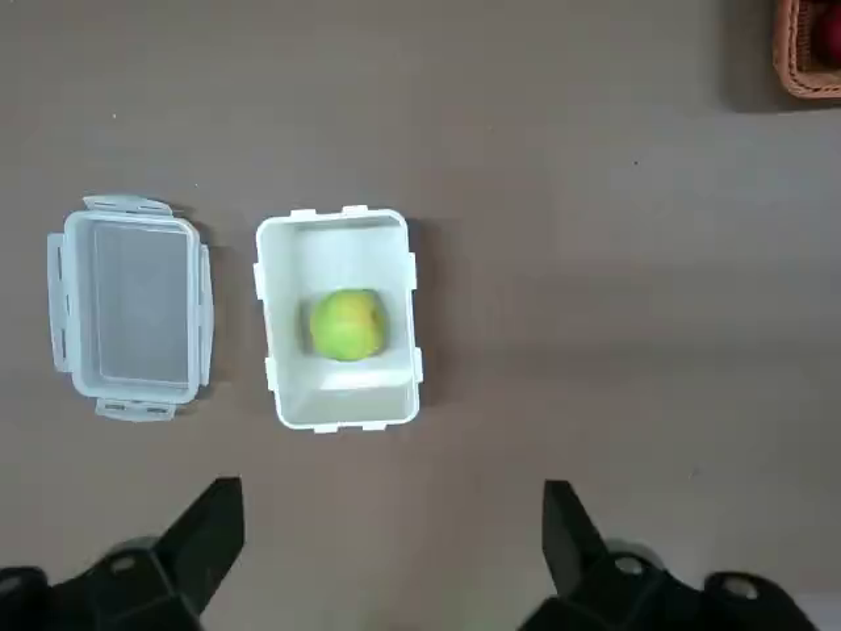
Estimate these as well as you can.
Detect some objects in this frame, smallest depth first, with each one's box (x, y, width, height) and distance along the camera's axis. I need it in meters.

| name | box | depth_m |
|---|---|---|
| brown wicker basket | [774, 0, 67, 99] | 0.537 |
| green apple | [309, 289, 76, 73] | 0.558 |
| white plastic container | [254, 206, 169, 226] | 0.606 |
| white plastic container | [47, 196, 167, 225] | 0.624 |

